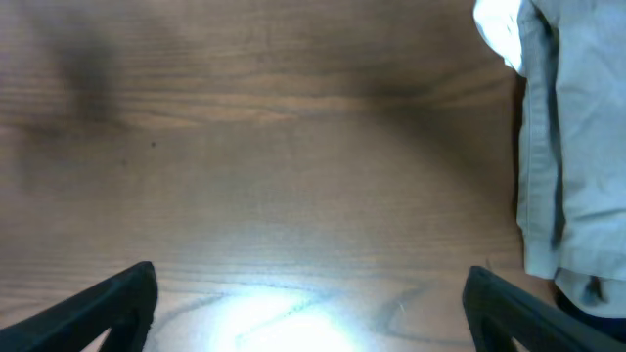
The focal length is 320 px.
<question>how far is the grey-beige garment at 572,29 off the gripper centerline, left or right?
A: 21.8 cm right
B: 21.8 cm left</question>
<answer>A</answer>
<question>How far ahead of the fingertips, along the gripper's axis, is the grey-beige garment at 572,29?
A: 4.5 cm
B: 12.9 cm
C: 22.0 cm
D: 7.6 cm</question>
<answer>C</answer>
<question>In the gripper's frame of reference, is the grey-beige garment at 572,29 up or down from the jaws' axis, and how much?
A: 7.2 cm down
B: 7.2 cm up</question>
<answer>B</answer>
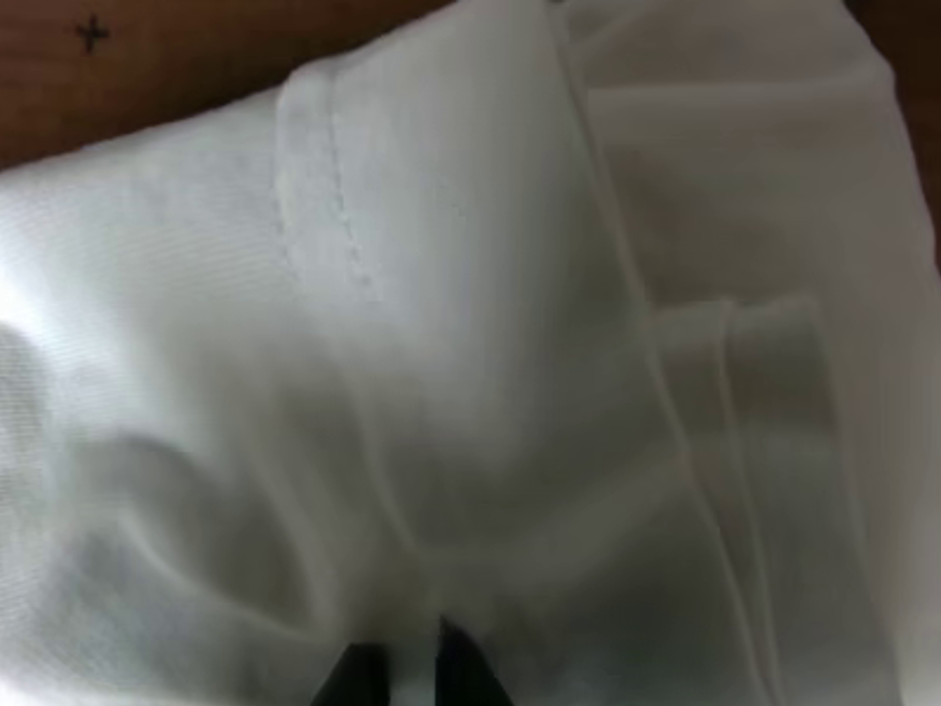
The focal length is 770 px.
<question>how far is the white garment at 342,363 off the gripper centerline, left or right? Use centimeters.</question>
<answer>0.8 cm left</answer>
<question>How far ahead of the fingertips, along the gripper's axis, is the white garment at 342,363? Use centimeters.</question>
<answer>1.6 cm</answer>
<question>In the gripper's frame of reference, is the white garment at 342,363 up or down from the jaws' axis, and how much?
A: 3.9 cm down
B: 3.9 cm up</question>
<answer>B</answer>
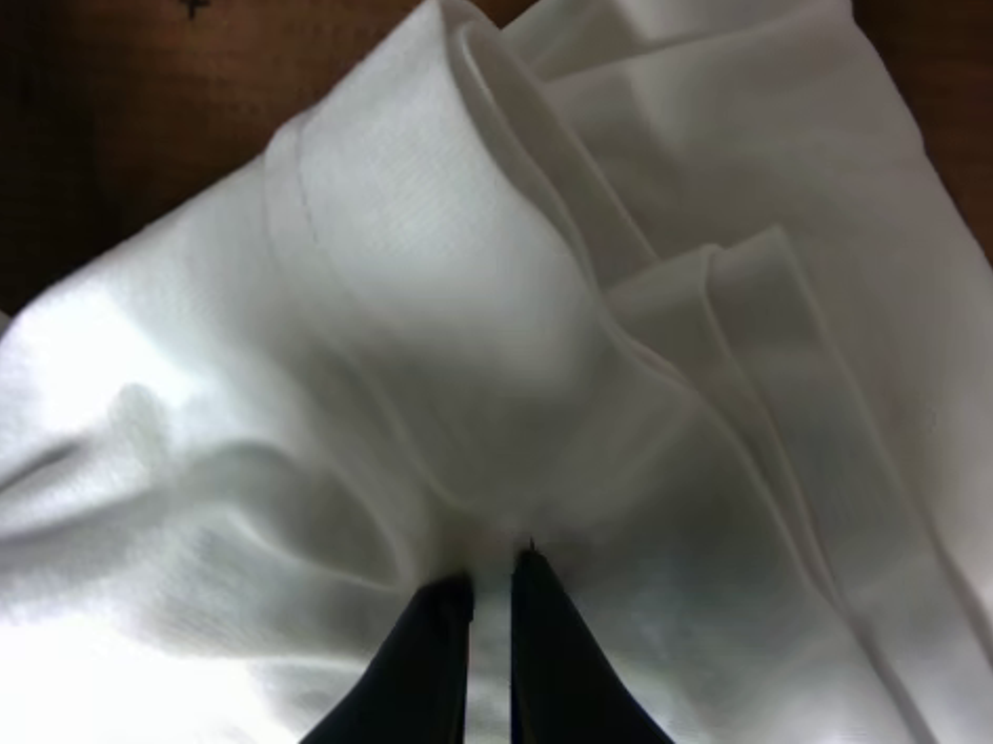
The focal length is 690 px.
<question>how far is the white garment at 577,305 off the gripper centerline, left or right? Use centimeters.</question>
<answer>1.3 cm right</answer>
<question>How far ahead of the fingertips, along the gripper's axis, is the white garment at 577,305?
A: 4.4 cm
B: 2.1 cm</question>
<answer>B</answer>
<question>In the gripper's frame of reference, is the white garment at 577,305 up or down from the jaws' axis, and how much?
A: 3.8 cm up
B: 3.8 cm down</question>
<answer>A</answer>
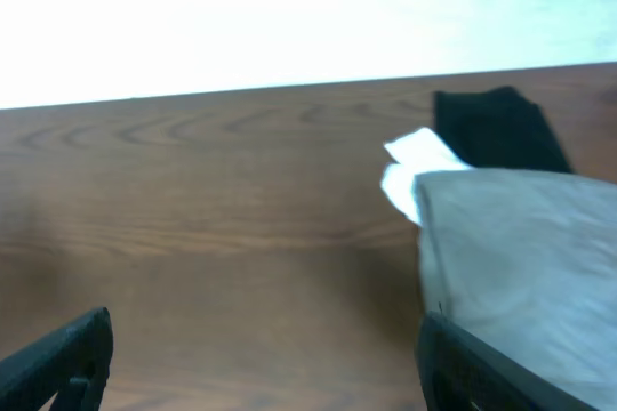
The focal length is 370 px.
<question>how far is the grey-beige garment at 527,234 off the gripper centerline, left or right?
A: 28.7 cm right
B: 28.7 cm left</question>
<answer>A</answer>
<question>How far ahead of the fingertips, along the gripper's axis, is the grey-beige garment at 527,234?
A: 28.4 cm
B: 13.4 cm
C: 60.1 cm</question>
<answer>A</answer>
